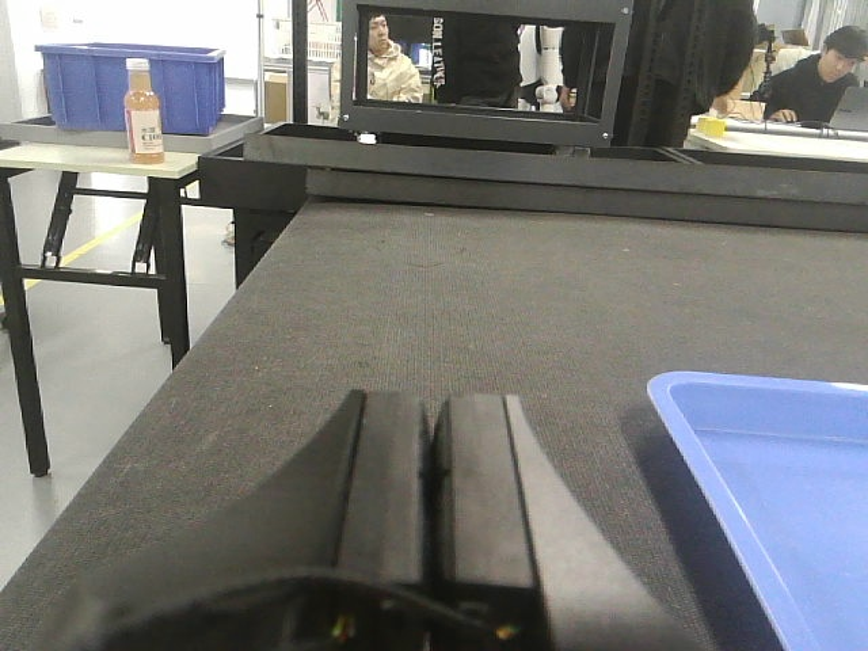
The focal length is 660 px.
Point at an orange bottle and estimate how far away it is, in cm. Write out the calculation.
Position in the image: (143, 111)
Edges: (137, 58), (147, 162)
Size in the image = sqrt((147 - 137)^2 + (162 - 58)^2) = 104 px
Actual size ≈ 19.1 cm
Depth = focal length * actual size / size in the image = 660 * 19.1 / 104 = 121.2 cm
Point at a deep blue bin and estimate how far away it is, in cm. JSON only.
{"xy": [90, 90], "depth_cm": 131.4}
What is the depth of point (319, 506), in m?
0.079
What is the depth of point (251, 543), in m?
0.071
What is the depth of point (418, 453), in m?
0.092
